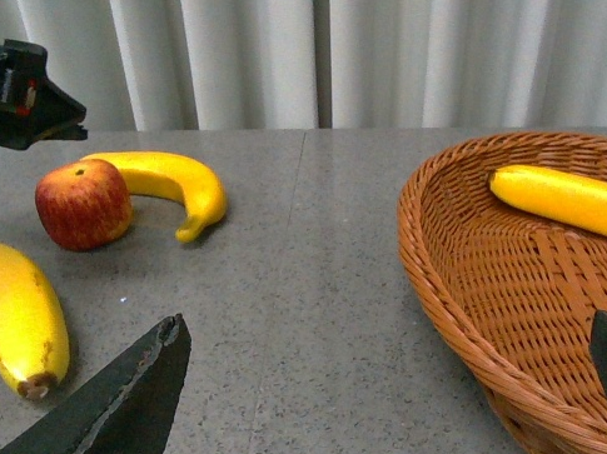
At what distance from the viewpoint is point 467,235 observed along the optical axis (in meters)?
0.378

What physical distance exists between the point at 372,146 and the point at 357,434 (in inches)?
15.22

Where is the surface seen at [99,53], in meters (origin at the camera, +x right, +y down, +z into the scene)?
(-0.255, -0.218, 0.631)

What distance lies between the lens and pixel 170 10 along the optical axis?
606 millimetres

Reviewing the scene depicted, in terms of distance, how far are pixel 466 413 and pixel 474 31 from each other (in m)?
0.497

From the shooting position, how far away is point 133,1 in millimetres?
580

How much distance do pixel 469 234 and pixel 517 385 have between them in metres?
0.199

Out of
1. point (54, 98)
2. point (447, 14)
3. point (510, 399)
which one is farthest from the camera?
point (447, 14)

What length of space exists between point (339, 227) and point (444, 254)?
0.104 meters

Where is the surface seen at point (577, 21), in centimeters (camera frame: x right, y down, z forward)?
(33.5, -25.1, 57.9)

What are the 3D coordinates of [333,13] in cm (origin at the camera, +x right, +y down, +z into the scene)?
(3.5, -24.9, 57.1)

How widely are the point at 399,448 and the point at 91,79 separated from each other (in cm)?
58.8

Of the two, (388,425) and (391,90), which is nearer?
(388,425)

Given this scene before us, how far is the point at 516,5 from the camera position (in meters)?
0.574

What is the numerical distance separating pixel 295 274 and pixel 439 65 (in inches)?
14.60

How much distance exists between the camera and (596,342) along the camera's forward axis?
9.6cm

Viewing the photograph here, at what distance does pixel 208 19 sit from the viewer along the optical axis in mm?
589

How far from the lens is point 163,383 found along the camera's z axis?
3.51 inches

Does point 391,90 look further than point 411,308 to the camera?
Yes

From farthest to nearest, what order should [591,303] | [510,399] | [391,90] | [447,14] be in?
1. [391,90]
2. [447,14]
3. [591,303]
4. [510,399]

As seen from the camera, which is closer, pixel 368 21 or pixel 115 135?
pixel 368 21

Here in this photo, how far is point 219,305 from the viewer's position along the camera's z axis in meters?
0.347

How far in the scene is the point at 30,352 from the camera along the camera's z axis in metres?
0.270
